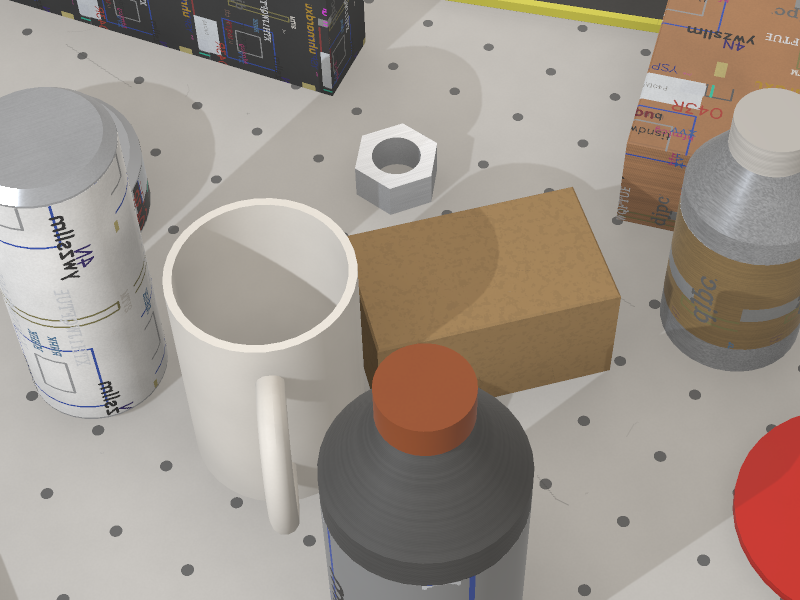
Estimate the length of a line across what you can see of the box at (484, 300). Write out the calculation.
Actual size ≈ 7.2 cm
Endpoints: (465, 210), (505, 393)
Apparent size = √((505 - 465)² + (393 - 210)²) = 187 px
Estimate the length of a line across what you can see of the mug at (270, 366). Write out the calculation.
Actual size ≈ 6.4 cm
Endpoints: (184, 385), (361, 346)
Apparent size = √((361 - 184)² + (385 - 346)²) = 181 px
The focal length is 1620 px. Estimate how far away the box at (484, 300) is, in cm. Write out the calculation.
Distance = focal length × actual size / apparent size = 1620 × 7.2 / 187 = 62.4 cm
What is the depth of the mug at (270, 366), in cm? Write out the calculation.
Distance = focal length × actual size / apparent size = 1620 × 6.4 / 181 = 57.3 cm
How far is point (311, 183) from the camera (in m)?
0.693
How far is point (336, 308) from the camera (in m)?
0.533
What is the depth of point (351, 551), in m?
0.486
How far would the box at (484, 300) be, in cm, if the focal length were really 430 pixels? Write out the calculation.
Distance = focal length × actual size / apparent size = 430 × 7.2 / 187 = 16.6 cm
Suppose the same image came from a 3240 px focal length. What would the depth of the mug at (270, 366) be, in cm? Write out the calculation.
Distance = focal length × actual size / apparent size = 3240 × 6.4 / 181 = 114.6 cm
